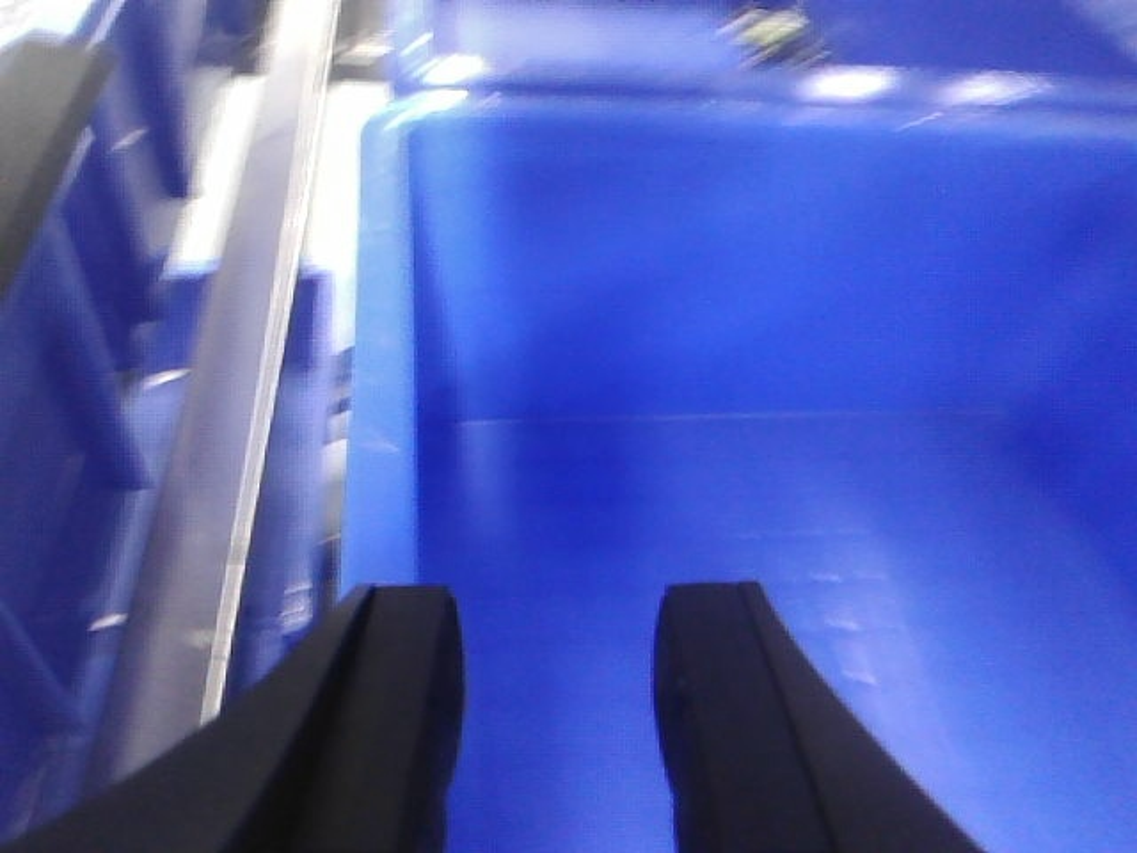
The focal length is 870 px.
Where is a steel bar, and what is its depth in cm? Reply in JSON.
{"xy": [231, 445], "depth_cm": 40.3}
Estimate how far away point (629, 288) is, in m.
0.385
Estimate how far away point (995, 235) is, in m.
0.387
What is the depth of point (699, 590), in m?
0.107
